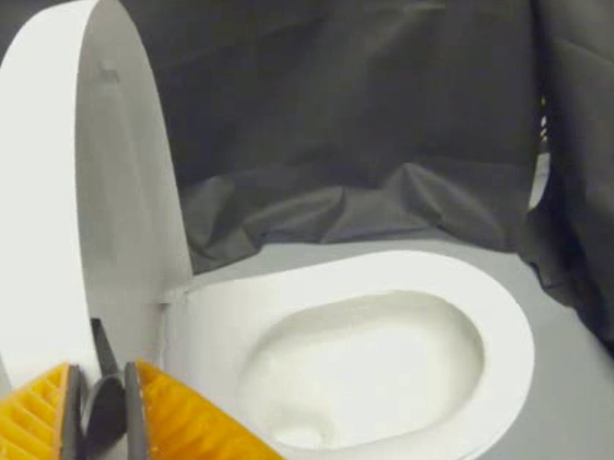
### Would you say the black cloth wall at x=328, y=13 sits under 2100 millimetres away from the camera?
Yep

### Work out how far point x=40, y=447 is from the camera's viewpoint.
86 millimetres

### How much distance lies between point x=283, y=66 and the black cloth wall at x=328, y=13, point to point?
159 millimetres

